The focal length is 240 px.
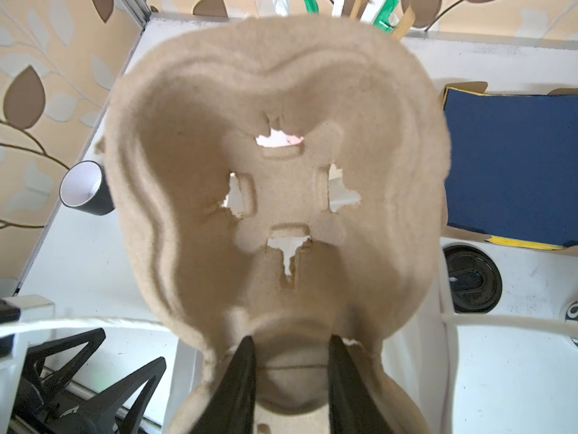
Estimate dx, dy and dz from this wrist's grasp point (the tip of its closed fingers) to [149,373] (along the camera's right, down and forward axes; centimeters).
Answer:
(-13.4, 9.1, 14.1)

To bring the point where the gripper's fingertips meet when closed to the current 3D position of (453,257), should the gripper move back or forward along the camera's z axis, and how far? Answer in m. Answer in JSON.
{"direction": "forward", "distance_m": 0.238}

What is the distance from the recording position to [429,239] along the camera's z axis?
74 mm

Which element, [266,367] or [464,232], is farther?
[464,232]

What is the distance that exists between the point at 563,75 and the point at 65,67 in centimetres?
93.4

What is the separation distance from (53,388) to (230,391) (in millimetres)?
313

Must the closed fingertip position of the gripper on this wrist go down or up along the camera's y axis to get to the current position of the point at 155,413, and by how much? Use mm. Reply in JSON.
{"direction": "down", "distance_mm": 226}

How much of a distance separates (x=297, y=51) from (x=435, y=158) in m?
0.046

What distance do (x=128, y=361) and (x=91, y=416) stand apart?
252 mm

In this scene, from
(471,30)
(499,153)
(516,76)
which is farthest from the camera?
(471,30)

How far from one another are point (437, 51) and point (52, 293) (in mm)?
813

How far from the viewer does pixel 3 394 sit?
17.5 cm

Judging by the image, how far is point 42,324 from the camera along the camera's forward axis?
18.9cm

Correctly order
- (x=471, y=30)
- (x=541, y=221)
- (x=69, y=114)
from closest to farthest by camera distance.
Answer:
1. (x=541, y=221)
2. (x=471, y=30)
3. (x=69, y=114)

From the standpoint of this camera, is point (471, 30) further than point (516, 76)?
Yes

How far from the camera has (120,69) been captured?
619mm

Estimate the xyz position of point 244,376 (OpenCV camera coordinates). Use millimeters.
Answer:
(-13, 43, 72)

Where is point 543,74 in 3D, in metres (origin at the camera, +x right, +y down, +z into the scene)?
(0.423, -0.222, 0.390)

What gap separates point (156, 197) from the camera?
0.075 meters

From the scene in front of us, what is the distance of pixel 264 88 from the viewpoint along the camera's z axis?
0.219 ft

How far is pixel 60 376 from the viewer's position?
260mm

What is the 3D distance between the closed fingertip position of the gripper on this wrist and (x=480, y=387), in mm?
360

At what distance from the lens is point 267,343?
8.8cm

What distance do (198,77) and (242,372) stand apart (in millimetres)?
80

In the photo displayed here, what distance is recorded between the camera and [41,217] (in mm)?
536

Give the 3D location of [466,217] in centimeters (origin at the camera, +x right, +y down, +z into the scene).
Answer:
(23.3, 0.1, 31.6)

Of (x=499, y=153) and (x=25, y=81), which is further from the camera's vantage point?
(x=25, y=81)
